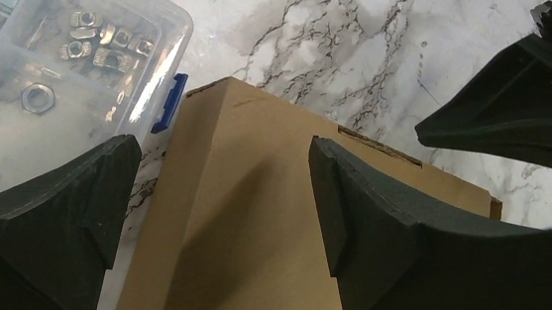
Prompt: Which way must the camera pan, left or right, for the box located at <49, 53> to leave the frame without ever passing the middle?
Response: right

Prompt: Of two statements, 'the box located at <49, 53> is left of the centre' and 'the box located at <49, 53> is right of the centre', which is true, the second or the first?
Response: the first

